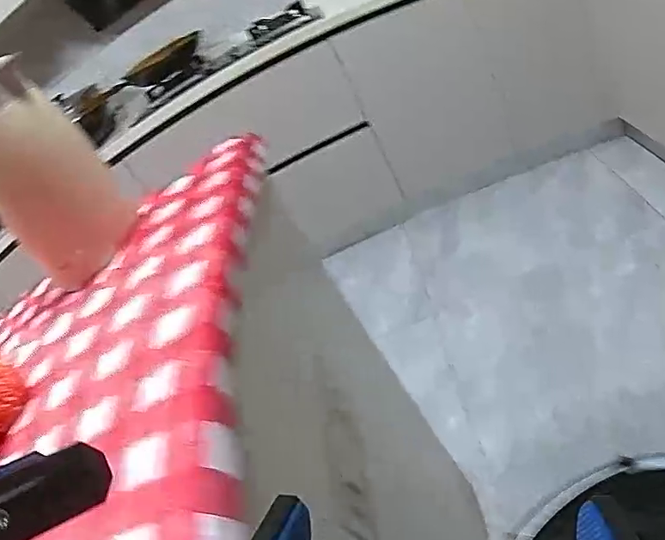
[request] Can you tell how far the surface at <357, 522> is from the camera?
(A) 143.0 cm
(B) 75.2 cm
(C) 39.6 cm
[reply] (C) 39.6 cm
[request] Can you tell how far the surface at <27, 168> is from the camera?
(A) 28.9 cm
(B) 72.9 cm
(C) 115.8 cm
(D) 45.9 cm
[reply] (D) 45.9 cm
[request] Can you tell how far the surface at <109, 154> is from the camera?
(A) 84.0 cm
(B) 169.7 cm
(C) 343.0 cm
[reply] (B) 169.7 cm
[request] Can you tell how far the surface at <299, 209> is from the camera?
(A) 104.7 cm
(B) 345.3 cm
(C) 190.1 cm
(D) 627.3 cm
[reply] (C) 190.1 cm
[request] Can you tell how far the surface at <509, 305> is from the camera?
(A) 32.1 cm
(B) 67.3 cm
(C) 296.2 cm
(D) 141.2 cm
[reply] (D) 141.2 cm
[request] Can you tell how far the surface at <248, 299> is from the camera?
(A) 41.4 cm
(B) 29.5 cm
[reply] (A) 41.4 cm
